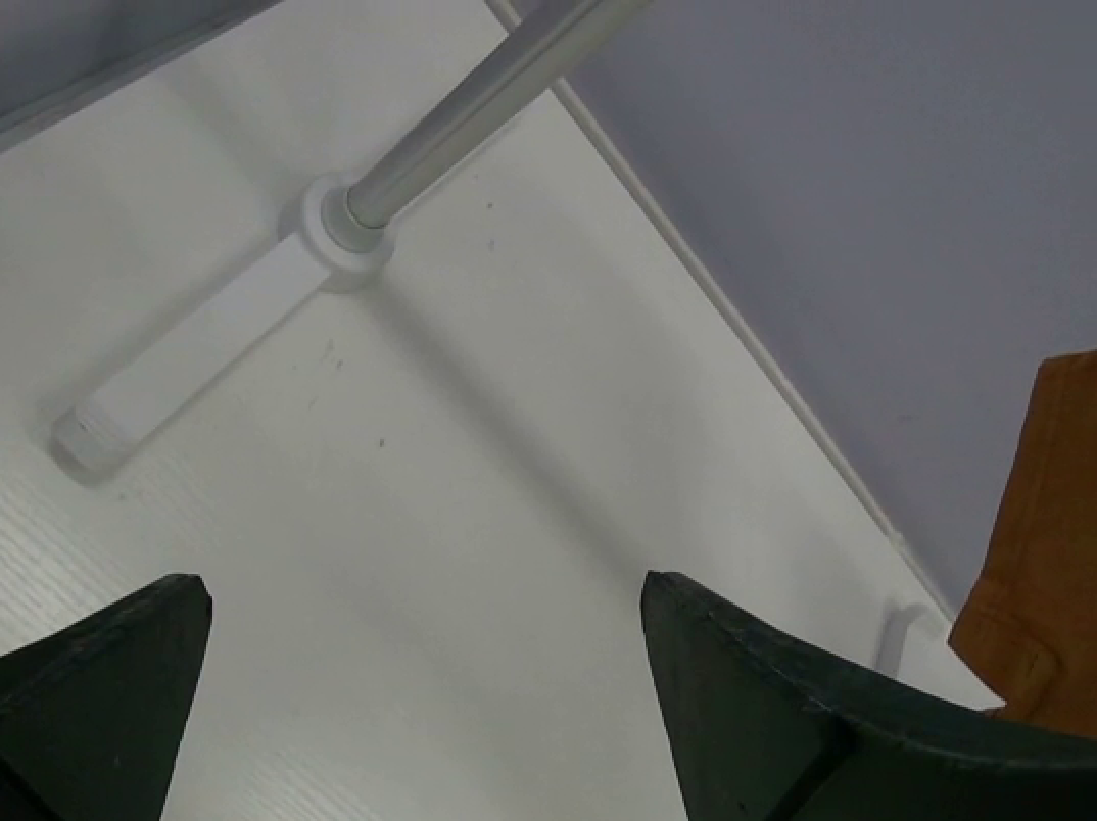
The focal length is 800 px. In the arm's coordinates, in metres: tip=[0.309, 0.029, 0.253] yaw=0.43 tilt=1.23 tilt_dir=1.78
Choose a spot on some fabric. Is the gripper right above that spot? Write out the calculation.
Fabric: at (1028, 632)
Going straight down, the gripper lands at: (158, 669)
Offset right in the image ≈ 0.382 m
Offset up in the image ≈ 0.017 m
Image right, in the arm's axes = (cos(yaw), sin(yaw)) = (cos(0.43), sin(0.43)) = (0.909, 0.417)
Image up, in the arm's axes = (-sin(yaw), cos(yaw)) = (-0.417, 0.909)
Move = offset right * image right + offset up * image up = 0.382 * (0.909, 0.417) + 0.017 * (-0.417, 0.909) = (0.340, 0.175) m
Goal = tip + move = (0.309, 0.029) + (0.340, 0.175) = (0.649, 0.204) m
Length of the move = sqrt(0.340^2 + 0.175^2) = 0.382 m
Lined up (within 0.02 m)? 0.382 >= 0.02, so no
